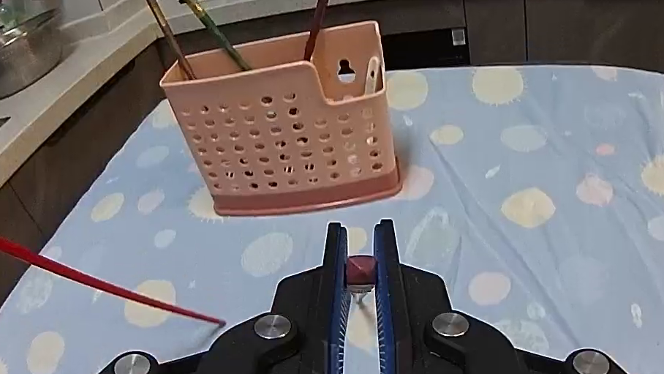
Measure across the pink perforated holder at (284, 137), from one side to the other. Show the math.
Real span ~ 15.9 cm
Edges: (267, 39), (295, 212)
Span in pixels = sqrt((295 - 267)**2 + (212 - 39)**2) = 175 px
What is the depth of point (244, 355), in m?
0.065
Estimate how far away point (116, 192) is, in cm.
48.2
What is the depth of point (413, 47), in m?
0.900
